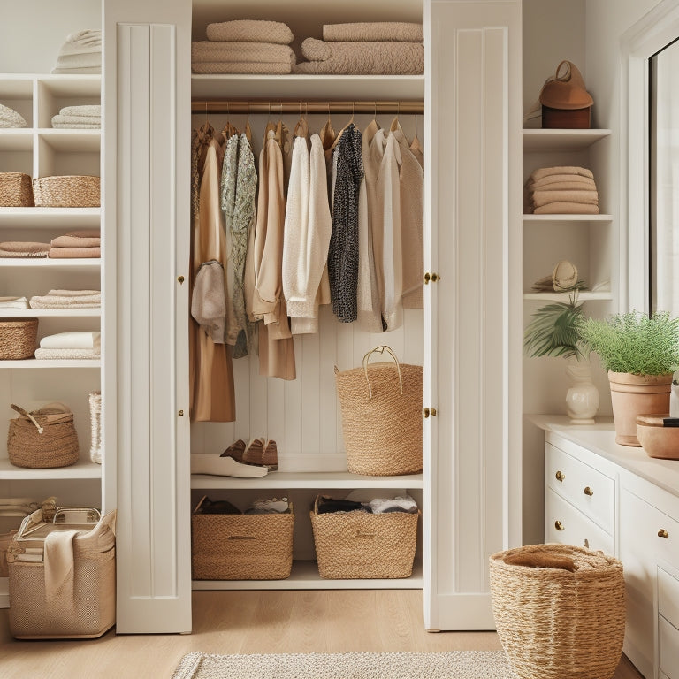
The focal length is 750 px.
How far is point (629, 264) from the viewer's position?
298cm

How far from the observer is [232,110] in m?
3.34

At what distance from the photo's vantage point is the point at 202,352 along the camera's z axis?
3125 mm

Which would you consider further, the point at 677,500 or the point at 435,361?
the point at 435,361

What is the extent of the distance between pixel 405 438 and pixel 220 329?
2.98 feet

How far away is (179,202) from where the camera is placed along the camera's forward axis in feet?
8.86

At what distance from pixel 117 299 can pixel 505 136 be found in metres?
1.52

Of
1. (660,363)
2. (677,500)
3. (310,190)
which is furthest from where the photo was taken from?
(310,190)

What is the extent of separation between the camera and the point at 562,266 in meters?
3.02

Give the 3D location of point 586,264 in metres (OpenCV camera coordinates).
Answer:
(1.10, -0.33, 3.32)

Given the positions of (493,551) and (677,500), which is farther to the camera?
(493,551)

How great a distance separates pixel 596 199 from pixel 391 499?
1550 mm

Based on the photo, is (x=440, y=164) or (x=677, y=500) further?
(x=440, y=164)

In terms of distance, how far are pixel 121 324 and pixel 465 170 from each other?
1.36m

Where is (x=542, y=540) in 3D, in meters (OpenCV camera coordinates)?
(0.87, 0.86, 3.21)

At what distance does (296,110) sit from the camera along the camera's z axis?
10.9 ft

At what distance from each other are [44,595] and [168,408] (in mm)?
780

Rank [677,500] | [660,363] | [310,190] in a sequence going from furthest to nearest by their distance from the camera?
[310,190], [660,363], [677,500]

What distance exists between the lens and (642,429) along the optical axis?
7.45 feet

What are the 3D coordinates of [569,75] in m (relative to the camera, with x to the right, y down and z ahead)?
(0.93, -1.07, 3.03)

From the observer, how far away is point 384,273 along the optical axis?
10.4 feet

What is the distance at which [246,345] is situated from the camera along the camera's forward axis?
3.22 meters

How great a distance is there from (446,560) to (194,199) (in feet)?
5.77
